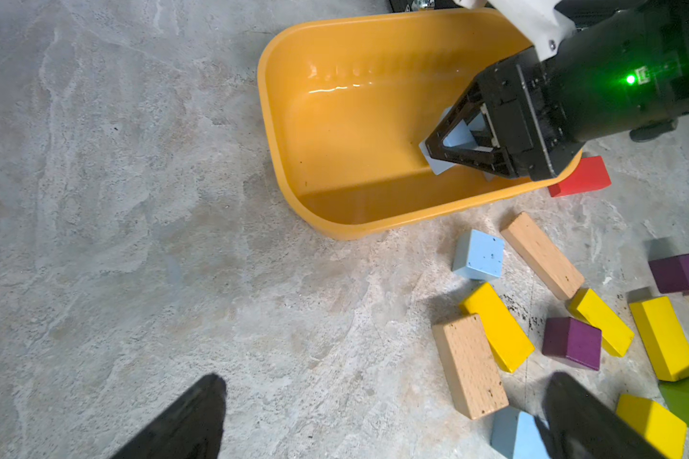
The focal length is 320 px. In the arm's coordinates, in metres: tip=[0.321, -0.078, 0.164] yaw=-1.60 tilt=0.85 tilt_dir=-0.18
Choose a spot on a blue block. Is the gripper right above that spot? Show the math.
Blue block: at (516, 439)
Going straight down, the gripper lands at: (350, 353)
Gap right in the image ≈ 0.111 m
Gap up in the image ≈ -0.050 m
Image right, in the arm's axes = (cos(yaw), sin(yaw)) = (cos(-1.60), sin(-1.60)) = (-0.029, -1.000)
Image up, in the arm's axes = (-sin(yaw), cos(yaw)) = (1.000, -0.029)
Move = gap right × image right + gap up × image up = 0.111 × (-0.029, -1.000) + (-0.050) × (1.000, -0.029) = (-0.053, -0.110) m
New position = tip + move = (0.321, -0.078) + (-0.053, -0.110) = (0.268, -0.188) m
Length of the move = √((-0.053)² + (-0.110)²) = 0.122 m
Lined up (within 0.02 m)? 0.122 ≥ 0.02, so no
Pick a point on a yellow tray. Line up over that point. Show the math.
Yellow tray: at (360, 82)
Going straight down, the gripper lands at: (350, 353)
Gap right in the image ≈ 0.000 m
Gap up in the image ≈ 0.224 m
Image right, in the arm's axes = (cos(yaw), sin(yaw)) = (cos(-1.60), sin(-1.60)) = (-0.029, -1.000)
Image up, in the arm's axes = (-sin(yaw), cos(yaw)) = (1.000, -0.029)
Move = gap right × image right + gap up × image up = 0.000 × (-0.029, -1.000) + 0.224 × (1.000, -0.029) = (0.224, -0.006) m
New position = tip + move = (0.321, -0.078) + (0.224, -0.006) = (0.545, -0.084) m
Length of the move = √(0.224² + (-0.006)²) = 0.224 m
Lined up before the move (within 0.02 m)? 0.224 ≥ 0.02, so no
